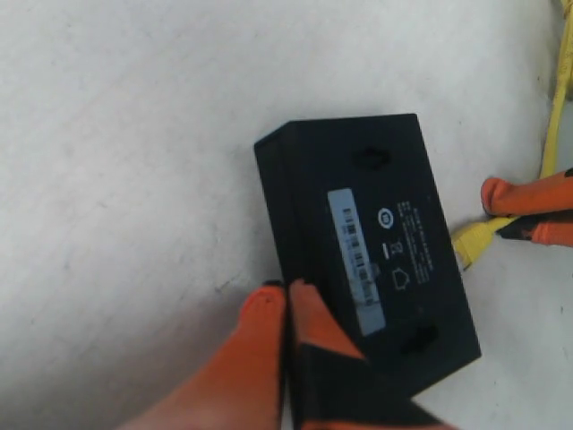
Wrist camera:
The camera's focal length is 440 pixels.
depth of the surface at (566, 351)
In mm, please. 210 millimeters
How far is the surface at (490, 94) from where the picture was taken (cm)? 22 centimeters
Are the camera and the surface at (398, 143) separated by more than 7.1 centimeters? yes
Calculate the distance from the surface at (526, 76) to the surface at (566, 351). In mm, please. 144 millimeters
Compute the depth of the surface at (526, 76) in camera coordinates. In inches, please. 10 inches
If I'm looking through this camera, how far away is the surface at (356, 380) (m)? 0.07 meters
